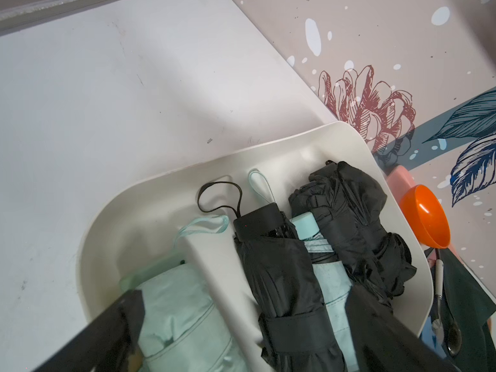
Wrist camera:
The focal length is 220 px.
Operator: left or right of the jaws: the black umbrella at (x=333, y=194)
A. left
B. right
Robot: B
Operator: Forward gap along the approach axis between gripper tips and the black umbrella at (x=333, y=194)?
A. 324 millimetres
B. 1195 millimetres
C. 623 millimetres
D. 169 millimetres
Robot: D
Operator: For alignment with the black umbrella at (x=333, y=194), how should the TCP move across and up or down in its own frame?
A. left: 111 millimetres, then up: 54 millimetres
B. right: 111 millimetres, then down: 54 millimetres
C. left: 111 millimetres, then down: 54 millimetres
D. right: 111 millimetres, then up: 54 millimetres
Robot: B
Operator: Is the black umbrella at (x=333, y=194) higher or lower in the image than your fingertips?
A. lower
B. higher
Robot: B
